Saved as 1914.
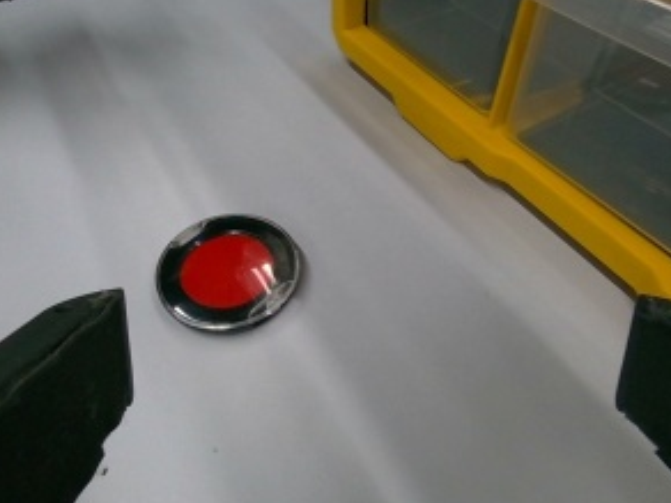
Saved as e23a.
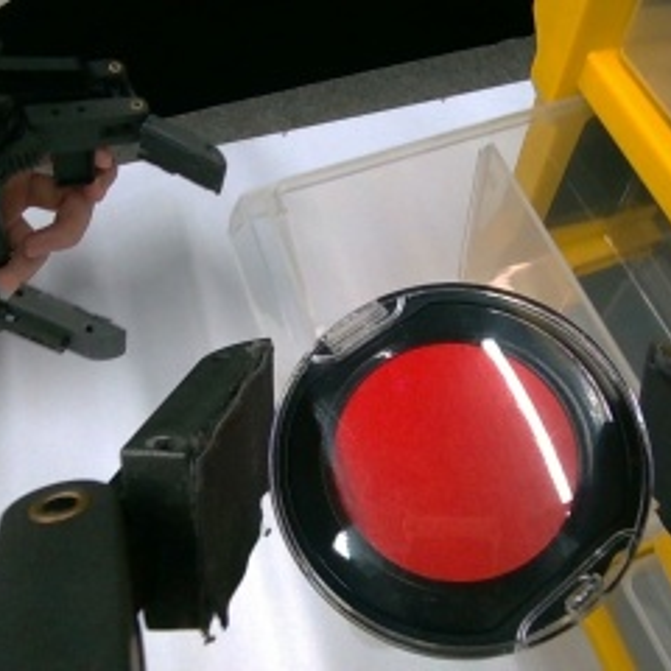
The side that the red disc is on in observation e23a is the right.
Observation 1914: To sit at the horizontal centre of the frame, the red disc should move right.
